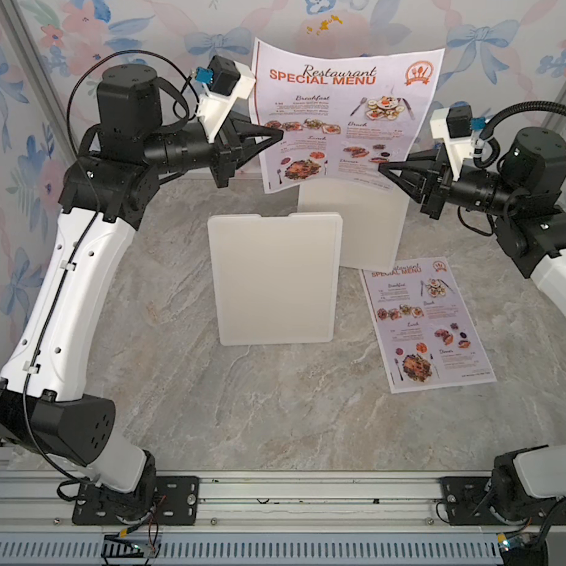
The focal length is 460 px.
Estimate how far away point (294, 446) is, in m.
0.816
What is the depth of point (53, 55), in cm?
99.2
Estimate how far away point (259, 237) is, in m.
0.783
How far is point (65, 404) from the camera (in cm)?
40.6
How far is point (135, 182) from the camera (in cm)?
47.3
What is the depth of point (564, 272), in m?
0.512
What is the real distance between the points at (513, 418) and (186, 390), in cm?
61.4
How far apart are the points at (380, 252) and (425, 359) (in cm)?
23.9
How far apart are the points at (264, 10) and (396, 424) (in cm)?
84.4
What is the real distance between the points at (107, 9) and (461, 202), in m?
0.777
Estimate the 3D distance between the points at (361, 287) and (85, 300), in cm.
70.0
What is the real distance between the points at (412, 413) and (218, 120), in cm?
65.8
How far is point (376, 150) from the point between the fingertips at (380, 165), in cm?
4.4
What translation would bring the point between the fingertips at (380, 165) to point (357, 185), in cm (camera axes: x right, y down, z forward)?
-2.6, 2.5, 4.9
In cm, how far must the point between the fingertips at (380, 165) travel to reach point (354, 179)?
6.1
